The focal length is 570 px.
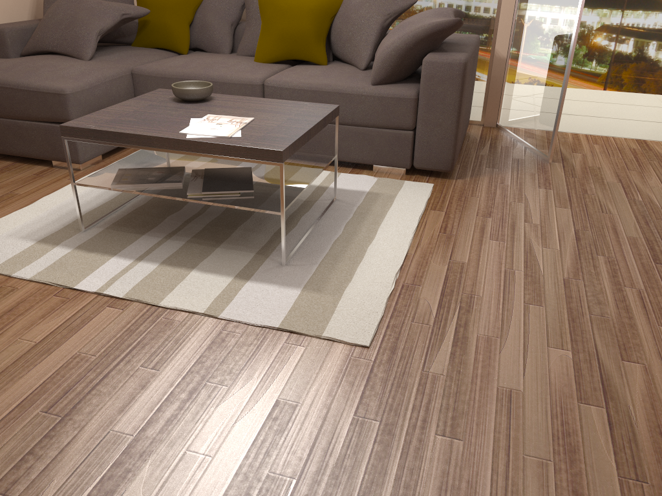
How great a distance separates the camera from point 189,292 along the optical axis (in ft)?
7.96

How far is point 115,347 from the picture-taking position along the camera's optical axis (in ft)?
6.87

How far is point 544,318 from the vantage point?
2.32 metres

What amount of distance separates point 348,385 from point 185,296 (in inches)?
33.6

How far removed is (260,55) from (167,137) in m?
1.89

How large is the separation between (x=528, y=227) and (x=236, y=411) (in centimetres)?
197

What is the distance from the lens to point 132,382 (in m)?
1.93

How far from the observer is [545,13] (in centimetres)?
401

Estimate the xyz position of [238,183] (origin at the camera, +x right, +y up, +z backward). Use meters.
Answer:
(-0.45, 0.32, -2.79)

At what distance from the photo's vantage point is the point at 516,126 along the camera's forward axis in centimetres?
454

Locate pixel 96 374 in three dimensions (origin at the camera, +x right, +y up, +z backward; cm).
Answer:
(-80, -43, -196)

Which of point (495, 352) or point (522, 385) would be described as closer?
point (522, 385)

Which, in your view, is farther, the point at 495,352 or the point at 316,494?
the point at 495,352

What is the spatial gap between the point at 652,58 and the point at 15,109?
24.8ft

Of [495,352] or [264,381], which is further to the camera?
[495,352]

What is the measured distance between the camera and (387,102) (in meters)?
3.57

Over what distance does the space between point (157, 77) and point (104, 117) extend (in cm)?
128

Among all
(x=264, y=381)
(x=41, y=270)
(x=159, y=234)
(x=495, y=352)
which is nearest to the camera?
(x=264, y=381)

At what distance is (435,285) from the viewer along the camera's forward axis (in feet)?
8.30

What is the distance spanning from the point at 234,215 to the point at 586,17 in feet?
22.6

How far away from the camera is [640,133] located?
4.78m

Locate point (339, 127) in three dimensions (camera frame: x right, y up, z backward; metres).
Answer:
(0.06, 0.79, -3.74)

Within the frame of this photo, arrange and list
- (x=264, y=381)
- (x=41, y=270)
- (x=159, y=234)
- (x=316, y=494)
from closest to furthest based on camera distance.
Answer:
(x=316, y=494)
(x=264, y=381)
(x=41, y=270)
(x=159, y=234)
